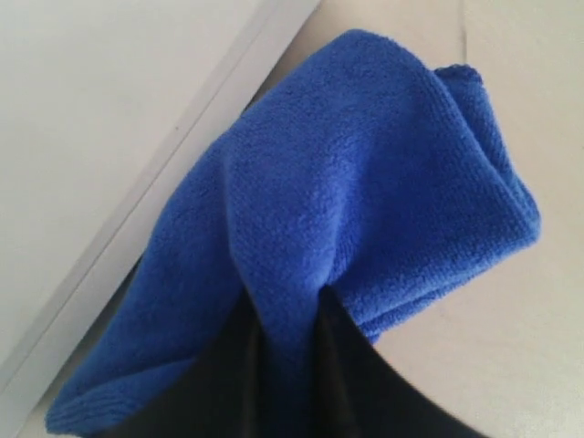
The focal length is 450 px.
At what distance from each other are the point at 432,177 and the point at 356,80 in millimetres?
34

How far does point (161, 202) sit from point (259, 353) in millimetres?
63

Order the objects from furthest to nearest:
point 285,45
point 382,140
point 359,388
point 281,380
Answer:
point 285,45 → point 382,140 → point 281,380 → point 359,388

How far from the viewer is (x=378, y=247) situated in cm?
12.0

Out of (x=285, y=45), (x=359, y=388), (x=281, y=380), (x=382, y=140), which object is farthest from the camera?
(x=285, y=45)

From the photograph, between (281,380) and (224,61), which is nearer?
(281,380)

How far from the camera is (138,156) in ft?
0.451

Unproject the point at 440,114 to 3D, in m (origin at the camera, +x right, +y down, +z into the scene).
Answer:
(0.040, -0.023, 0.122)

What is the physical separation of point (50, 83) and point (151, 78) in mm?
28

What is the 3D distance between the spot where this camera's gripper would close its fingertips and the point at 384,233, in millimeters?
35

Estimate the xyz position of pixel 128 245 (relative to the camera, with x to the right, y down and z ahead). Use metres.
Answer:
(-0.049, 0.014, 0.137)

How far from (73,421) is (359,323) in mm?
72

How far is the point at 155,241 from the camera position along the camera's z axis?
0.387 feet

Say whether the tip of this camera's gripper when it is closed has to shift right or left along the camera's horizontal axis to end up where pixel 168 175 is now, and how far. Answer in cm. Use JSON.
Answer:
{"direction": "left", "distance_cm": 3.7}

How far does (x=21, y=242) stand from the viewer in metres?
0.131

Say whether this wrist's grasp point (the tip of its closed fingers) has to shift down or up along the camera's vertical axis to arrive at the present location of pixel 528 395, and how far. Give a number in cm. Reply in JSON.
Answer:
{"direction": "down", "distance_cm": 4.4}

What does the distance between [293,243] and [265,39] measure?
7.4 centimetres

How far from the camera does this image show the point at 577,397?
18.1 cm

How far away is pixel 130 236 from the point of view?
0.137 meters

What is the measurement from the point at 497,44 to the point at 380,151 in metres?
0.085

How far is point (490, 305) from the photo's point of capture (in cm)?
17.1

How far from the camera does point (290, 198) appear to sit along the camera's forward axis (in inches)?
4.41

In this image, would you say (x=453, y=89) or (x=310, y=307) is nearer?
(x=310, y=307)

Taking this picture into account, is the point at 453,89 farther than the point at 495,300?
No

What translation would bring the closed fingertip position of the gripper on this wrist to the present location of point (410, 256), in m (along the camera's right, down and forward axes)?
(0.032, -0.017, 0.000)

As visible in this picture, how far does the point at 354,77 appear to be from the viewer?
12.5 cm

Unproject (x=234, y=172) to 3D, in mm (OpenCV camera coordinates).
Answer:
(-14, -7, 117)
